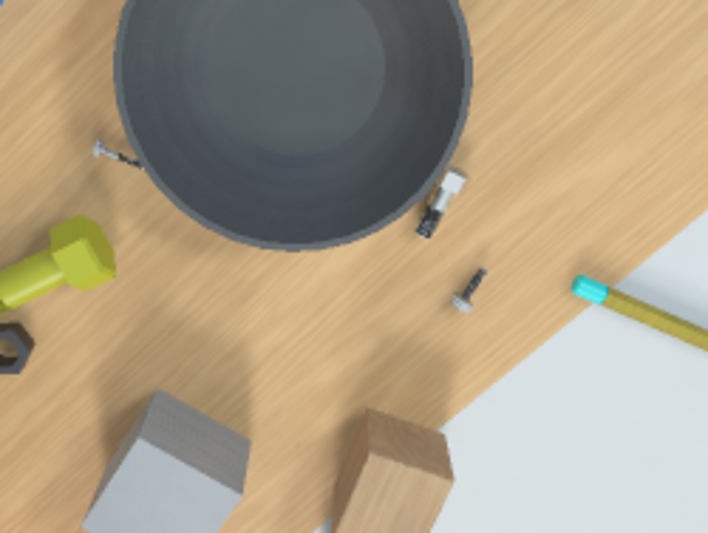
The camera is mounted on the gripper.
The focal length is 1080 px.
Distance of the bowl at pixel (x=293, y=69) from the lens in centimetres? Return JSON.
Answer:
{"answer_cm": 41.2}
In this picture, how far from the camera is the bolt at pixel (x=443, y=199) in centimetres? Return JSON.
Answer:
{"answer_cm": 42.2}
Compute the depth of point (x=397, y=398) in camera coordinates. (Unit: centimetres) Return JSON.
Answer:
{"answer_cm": 45.9}
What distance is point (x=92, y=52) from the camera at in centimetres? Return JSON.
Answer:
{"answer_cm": 41.3}
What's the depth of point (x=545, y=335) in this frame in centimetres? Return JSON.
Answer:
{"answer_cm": 45.1}
